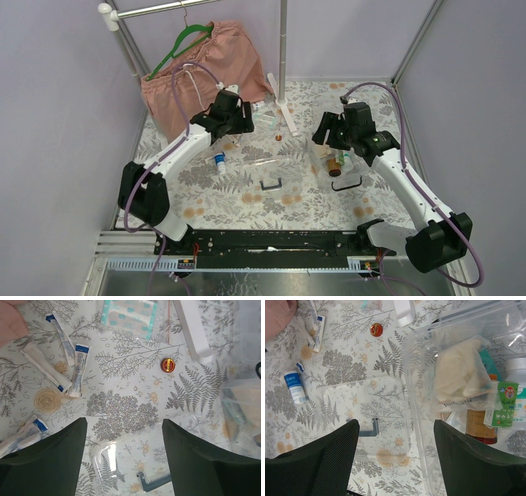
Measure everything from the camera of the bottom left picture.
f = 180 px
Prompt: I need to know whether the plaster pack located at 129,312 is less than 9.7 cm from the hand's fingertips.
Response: no

